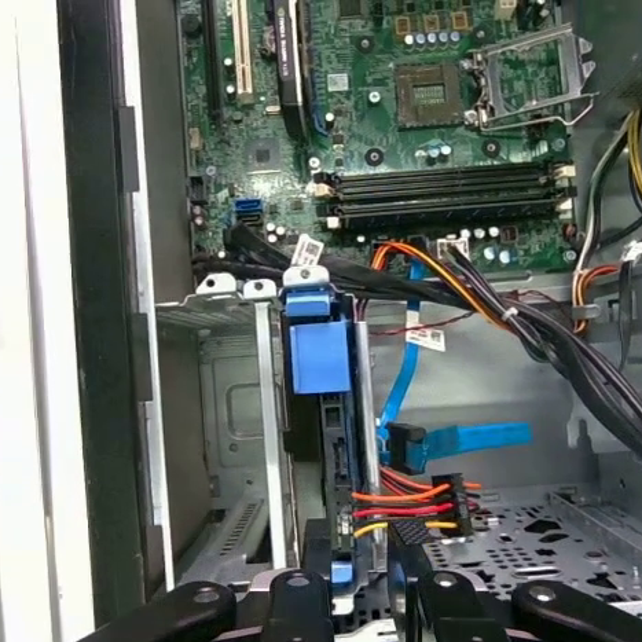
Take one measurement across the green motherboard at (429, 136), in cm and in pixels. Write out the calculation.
Actual size ~ 24.2 cm
Edges: (187, 136), (567, 136)
Size in pixels = 567 - 187 = 380 px
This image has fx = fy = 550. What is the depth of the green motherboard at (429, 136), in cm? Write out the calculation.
Distance = focal length * actual size / size in pixels = 550 * 24.2 / 380 = 35.0 cm
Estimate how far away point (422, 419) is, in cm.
36.0
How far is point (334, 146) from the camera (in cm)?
34.9
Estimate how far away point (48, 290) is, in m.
0.37
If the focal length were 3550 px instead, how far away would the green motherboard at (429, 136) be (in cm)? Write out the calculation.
Distance = focal length * actual size / size in pixels = 3550 * 24.2 / 380 = 226.1 cm
